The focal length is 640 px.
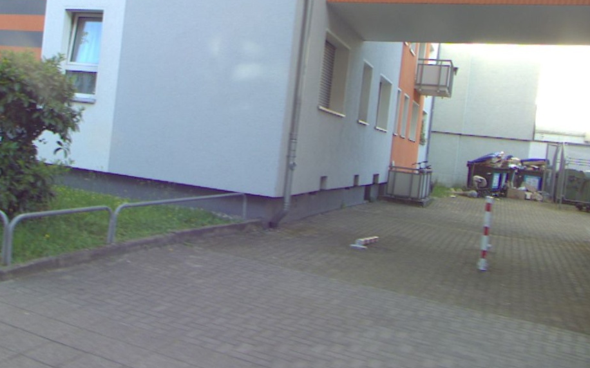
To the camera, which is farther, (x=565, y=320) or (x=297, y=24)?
(x=297, y=24)

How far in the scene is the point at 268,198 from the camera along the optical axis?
9.76m

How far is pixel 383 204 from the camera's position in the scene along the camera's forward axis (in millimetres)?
18453

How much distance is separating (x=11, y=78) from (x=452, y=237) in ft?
27.5

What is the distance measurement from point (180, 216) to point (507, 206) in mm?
18173

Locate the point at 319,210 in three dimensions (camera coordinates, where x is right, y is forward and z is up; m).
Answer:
(0.45, 13.05, -0.50)

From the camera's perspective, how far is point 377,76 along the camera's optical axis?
16343mm

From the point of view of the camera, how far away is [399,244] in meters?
10.3

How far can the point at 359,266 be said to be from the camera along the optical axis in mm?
7877

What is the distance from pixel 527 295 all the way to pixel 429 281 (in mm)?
1016

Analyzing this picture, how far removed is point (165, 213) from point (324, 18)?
4.61 meters

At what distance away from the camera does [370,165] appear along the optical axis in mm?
16883

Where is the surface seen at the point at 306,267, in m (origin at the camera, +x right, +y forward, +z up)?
(0.11, 7.35, -0.90)

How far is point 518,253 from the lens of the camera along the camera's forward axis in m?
11.2

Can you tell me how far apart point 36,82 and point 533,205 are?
22.8 metres

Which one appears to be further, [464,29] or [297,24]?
[464,29]

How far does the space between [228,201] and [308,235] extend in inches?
51.8

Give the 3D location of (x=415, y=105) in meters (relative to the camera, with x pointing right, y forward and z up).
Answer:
(4.61, 26.06, 2.97)

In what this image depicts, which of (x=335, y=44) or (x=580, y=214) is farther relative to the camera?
(x=580, y=214)

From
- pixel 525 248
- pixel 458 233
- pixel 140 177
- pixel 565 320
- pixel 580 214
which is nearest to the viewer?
pixel 565 320

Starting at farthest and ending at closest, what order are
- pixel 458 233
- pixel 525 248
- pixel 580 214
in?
pixel 580 214 → pixel 458 233 → pixel 525 248

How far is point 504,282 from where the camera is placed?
8199mm

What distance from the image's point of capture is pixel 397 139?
2115 centimetres
